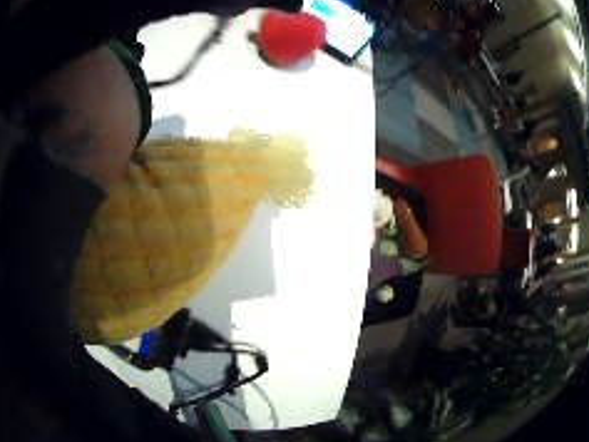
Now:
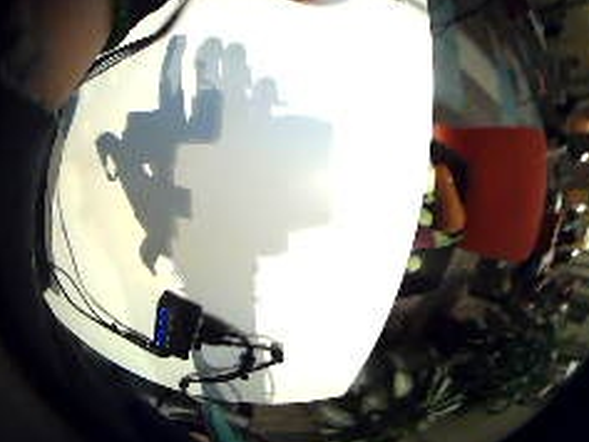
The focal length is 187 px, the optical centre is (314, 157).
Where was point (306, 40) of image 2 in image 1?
[283, 99]
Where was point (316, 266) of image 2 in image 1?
[291, 267]
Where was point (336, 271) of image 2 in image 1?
[308, 273]
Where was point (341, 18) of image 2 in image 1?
[307, 83]
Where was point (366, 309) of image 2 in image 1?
[339, 312]
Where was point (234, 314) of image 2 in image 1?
[221, 315]
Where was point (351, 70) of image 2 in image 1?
[313, 120]
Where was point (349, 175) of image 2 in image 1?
[313, 192]
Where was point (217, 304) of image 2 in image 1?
[205, 305]
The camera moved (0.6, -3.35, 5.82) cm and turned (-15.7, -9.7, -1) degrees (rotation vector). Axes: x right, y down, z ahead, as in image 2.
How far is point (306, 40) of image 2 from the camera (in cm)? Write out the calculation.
Same point in image 1: (283, 99)
Lens distortion: too large to triangulate
Depth by eye ≈ 14.6 cm
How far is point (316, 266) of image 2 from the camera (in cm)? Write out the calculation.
Same point in image 1: (291, 267)
Lens distortion: too large to triangulate
Depth by eye ≈ 15.3 cm
